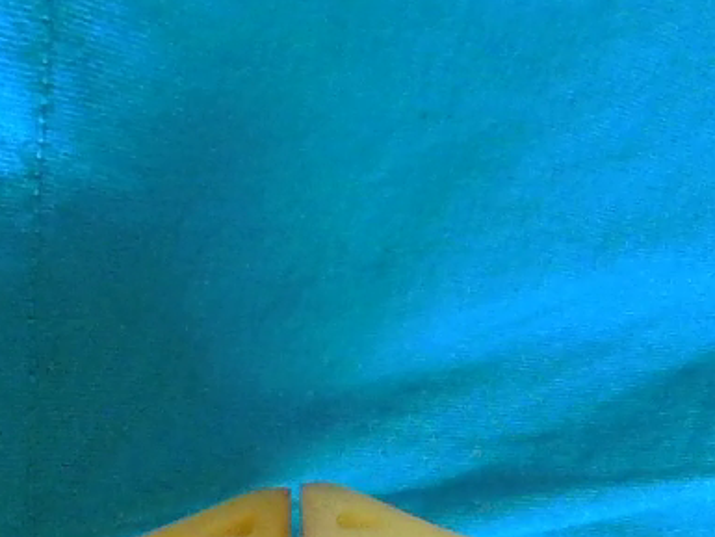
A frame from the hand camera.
Find the distance between the surface at [0, 168] and the camera. [meters] Around 0.077m.
What's the camera's distance to the surface at [238, 162]? [meters] Around 0.090m.
Tell me the distance from the viewpoint to the surface at [277, 99]. [meters] Around 0.089m.
Let me know the depth of the surface at [104, 212]. [meters] Around 0.085m.
Report the depth value at the surface at [15, 231]. [meters] Around 0.081m.
what is distance of the surface at [101, 327] to the camera
[meters] Around 0.091m.
How far does the surface at [337, 56] lie from the point of view of this shot? [meters] Around 0.089m.
